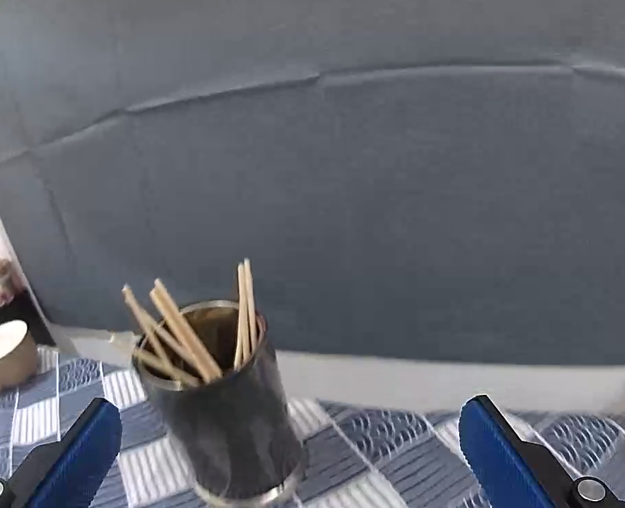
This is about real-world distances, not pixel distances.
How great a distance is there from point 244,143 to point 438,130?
0.574 feet

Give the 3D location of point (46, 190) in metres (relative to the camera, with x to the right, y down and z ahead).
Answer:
(-0.363, -0.093, 0.495)

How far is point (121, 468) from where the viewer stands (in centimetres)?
37.1

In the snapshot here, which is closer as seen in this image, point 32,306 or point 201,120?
point 201,120

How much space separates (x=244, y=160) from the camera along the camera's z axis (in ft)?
1.278

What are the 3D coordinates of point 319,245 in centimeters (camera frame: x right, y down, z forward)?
(0.7, -0.9, 41.2)

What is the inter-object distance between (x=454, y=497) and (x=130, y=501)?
307mm

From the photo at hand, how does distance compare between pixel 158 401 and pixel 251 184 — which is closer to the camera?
pixel 158 401

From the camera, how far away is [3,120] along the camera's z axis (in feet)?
1.505

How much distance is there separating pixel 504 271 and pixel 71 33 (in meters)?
0.517

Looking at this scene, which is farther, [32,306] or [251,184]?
[32,306]

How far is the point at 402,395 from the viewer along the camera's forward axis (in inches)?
17.72

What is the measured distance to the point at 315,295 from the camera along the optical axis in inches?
17.51

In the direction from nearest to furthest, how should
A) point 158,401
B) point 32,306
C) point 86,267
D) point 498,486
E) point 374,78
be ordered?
1. point 498,486
2. point 158,401
3. point 374,78
4. point 86,267
5. point 32,306

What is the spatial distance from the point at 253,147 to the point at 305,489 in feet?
1.043

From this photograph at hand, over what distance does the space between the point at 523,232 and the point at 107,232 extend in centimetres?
47.2

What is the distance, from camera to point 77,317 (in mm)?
619

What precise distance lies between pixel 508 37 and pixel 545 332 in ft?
0.933

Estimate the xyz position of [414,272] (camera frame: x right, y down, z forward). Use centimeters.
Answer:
(9.8, 1.7, 39.8)

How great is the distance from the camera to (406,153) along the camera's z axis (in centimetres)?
34.3

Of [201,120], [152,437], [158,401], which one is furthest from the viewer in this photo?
[152,437]

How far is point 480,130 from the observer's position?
314 mm

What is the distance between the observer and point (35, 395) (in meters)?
0.479
